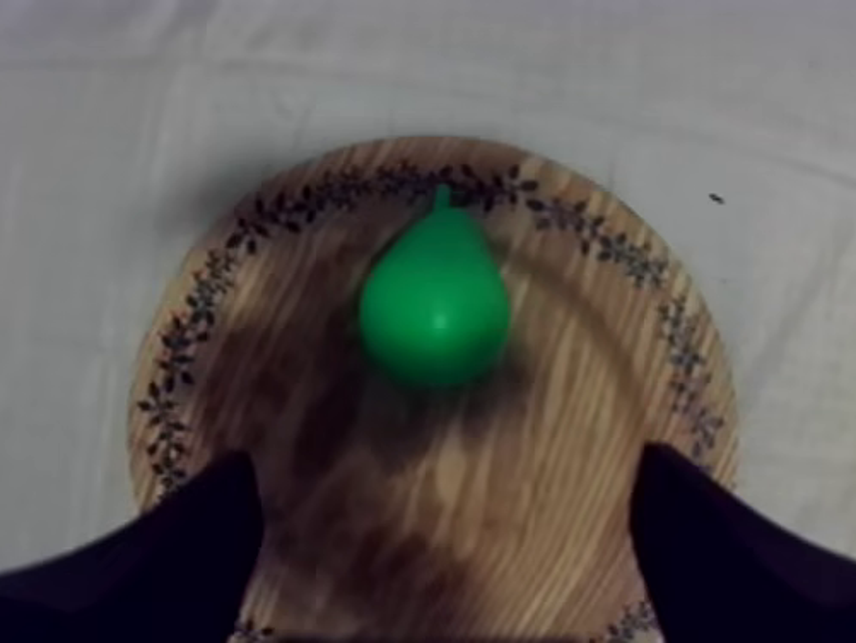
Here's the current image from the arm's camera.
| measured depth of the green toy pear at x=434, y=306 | 26.0cm. |
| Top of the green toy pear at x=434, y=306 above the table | 6.2cm. |
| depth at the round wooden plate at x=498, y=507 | 31.8cm. |
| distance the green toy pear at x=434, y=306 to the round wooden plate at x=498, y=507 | 11.6cm. |
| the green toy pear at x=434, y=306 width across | 6.4cm. |
